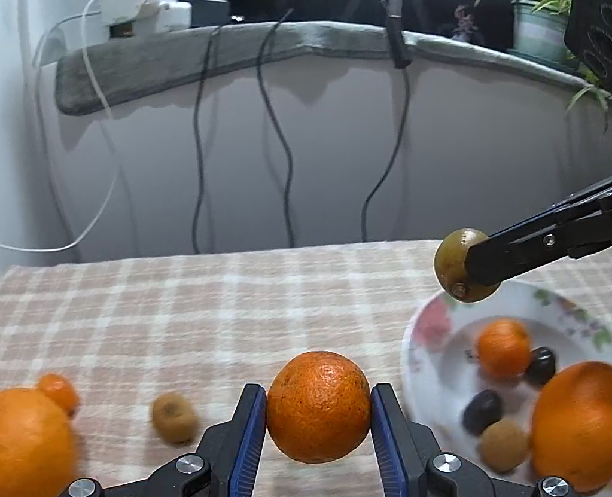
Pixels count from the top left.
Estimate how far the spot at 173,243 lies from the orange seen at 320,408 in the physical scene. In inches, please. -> 18.1 in
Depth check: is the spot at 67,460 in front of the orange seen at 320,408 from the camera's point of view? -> Nope
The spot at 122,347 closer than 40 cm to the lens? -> Yep
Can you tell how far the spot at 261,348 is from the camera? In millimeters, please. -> 232 mm
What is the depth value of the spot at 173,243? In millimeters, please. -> 514 mm
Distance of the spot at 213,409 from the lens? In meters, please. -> 0.192 m
